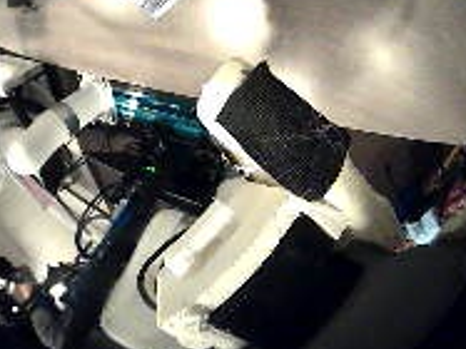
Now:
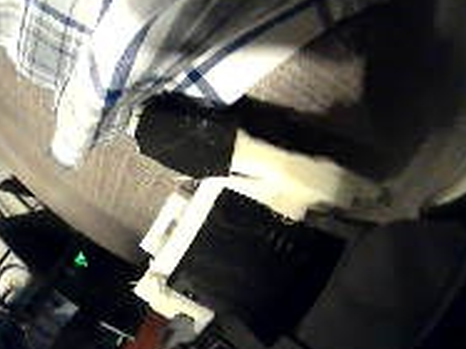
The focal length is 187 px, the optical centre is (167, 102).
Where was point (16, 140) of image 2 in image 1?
[126, 40]
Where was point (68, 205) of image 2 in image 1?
[156, 63]
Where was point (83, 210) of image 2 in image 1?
[165, 58]
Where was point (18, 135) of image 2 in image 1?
[129, 34]
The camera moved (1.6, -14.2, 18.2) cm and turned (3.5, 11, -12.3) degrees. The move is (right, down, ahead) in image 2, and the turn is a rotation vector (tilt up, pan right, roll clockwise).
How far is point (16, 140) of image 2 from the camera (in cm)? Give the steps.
Same point in image 1: (126, 40)
Lens distortion: too large to triangulate
Estimated depth ≈ 12.8 cm
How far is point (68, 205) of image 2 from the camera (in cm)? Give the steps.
Same point in image 1: (156, 63)
Lens distortion: too large to triangulate
Estimated depth ≈ 13.2 cm
